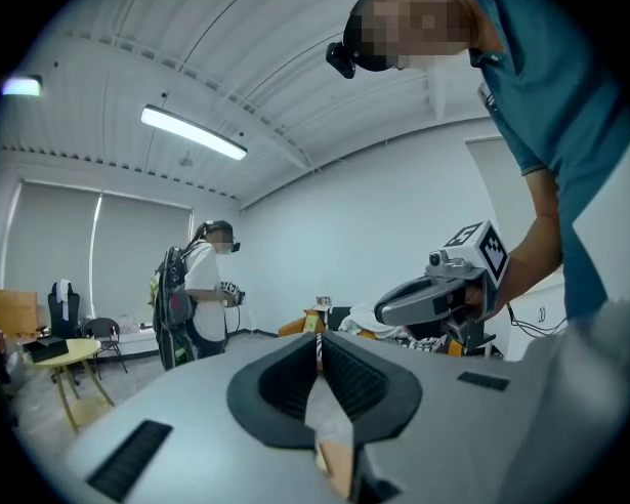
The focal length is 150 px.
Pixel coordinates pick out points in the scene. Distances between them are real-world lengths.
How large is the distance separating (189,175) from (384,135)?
2.94m

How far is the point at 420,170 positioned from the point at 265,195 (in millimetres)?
2617

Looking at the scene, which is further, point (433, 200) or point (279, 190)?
point (279, 190)

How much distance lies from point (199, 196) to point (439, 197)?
372.3 centimetres

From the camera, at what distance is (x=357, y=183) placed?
6.137 feet

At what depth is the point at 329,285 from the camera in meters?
2.02

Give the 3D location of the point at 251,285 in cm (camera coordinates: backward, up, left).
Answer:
(-296.8, -67.6, 128.7)

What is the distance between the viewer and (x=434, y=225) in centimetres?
136.6

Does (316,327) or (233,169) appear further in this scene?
(233,169)

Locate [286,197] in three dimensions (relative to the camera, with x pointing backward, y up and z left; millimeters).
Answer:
(-2561, 949, 496)

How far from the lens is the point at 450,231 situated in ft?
4.19

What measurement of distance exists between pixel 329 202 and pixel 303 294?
1388 millimetres

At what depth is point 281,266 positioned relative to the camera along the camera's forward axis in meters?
2.53

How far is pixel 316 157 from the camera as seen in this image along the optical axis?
6.646ft

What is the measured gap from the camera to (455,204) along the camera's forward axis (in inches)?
48.82

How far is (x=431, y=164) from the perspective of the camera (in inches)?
53.54

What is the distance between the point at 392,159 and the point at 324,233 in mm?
1306

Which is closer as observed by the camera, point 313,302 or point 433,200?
point 433,200

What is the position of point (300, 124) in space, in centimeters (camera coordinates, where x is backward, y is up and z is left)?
(-149.7, 148.9, 16.9)

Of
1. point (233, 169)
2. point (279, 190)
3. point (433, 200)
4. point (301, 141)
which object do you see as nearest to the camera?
point (433, 200)

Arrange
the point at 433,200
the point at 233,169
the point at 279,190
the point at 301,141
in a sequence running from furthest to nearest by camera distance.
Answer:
the point at 279,190
the point at 233,169
the point at 301,141
the point at 433,200

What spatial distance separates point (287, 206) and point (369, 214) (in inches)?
54.81

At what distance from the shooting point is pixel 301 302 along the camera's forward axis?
2258 mm
